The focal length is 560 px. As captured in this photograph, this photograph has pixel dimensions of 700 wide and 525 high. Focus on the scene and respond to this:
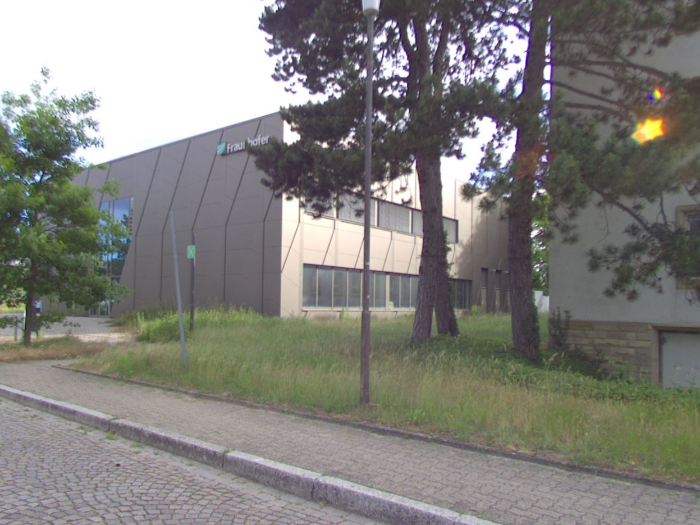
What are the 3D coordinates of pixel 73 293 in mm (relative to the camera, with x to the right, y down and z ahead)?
(-7907, 853, 15341)

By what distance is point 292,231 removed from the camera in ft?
85.4

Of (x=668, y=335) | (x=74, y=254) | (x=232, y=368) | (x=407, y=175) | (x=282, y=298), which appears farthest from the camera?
(x=282, y=298)

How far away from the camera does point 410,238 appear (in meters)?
34.9

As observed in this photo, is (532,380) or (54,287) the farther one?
(54,287)

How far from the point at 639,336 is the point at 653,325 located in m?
0.45

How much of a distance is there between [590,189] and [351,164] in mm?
4236

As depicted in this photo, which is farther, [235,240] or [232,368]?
[235,240]

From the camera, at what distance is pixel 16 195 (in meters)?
12.5

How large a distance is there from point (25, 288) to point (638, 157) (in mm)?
15426

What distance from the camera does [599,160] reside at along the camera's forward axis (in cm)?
972

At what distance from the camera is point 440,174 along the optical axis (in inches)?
707

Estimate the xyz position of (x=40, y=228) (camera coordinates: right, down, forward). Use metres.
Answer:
(-7.21, -0.78, 12.50)

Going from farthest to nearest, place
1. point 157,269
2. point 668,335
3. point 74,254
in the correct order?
point 157,269 > point 668,335 > point 74,254

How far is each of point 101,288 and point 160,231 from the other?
1726 cm

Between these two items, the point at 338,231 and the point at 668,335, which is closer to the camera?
the point at 668,335

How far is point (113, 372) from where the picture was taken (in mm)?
9865

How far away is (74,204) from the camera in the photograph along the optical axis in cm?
1364

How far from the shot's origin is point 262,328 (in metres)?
21.6

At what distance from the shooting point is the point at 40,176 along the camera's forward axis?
48.3 ft

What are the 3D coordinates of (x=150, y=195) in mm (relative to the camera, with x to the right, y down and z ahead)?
(-11768, -3814, 32116)

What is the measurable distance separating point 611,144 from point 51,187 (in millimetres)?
12944

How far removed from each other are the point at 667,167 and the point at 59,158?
13758mm
